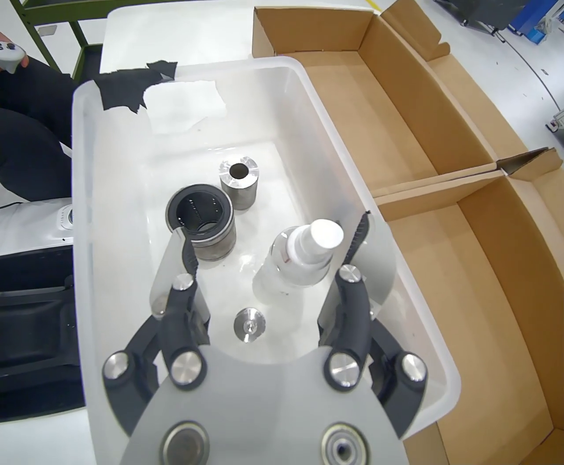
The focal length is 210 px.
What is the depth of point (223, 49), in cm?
34.0
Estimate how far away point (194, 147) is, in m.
0.255
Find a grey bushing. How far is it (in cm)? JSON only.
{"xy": [239, 182], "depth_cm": 19.7}
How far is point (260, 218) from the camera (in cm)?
24.1
